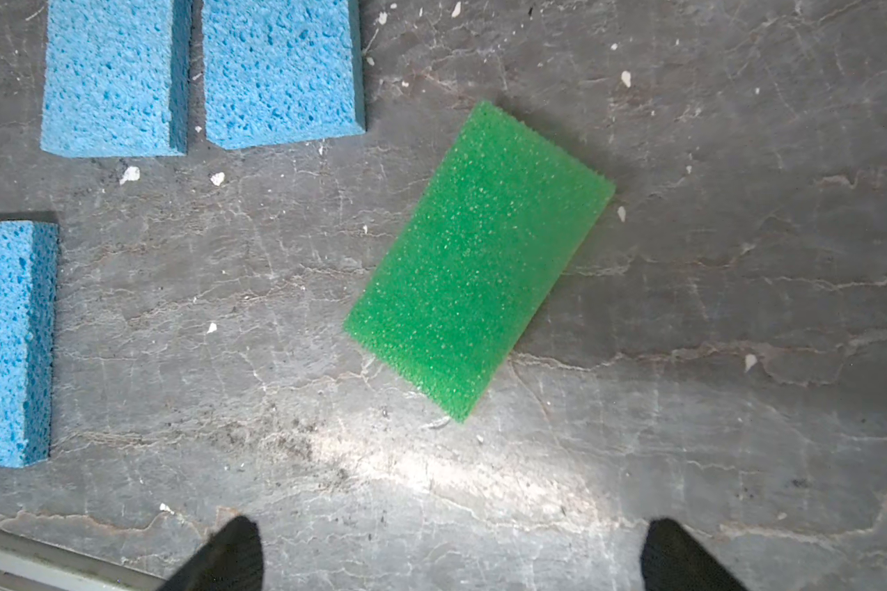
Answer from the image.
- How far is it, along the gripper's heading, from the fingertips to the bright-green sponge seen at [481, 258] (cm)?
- Approximately 11.7 centimeters
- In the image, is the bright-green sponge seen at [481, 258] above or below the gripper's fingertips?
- Above
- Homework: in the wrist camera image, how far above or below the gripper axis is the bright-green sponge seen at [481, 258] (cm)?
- 0.3 centimeters up
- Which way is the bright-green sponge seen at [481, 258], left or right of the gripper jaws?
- Right
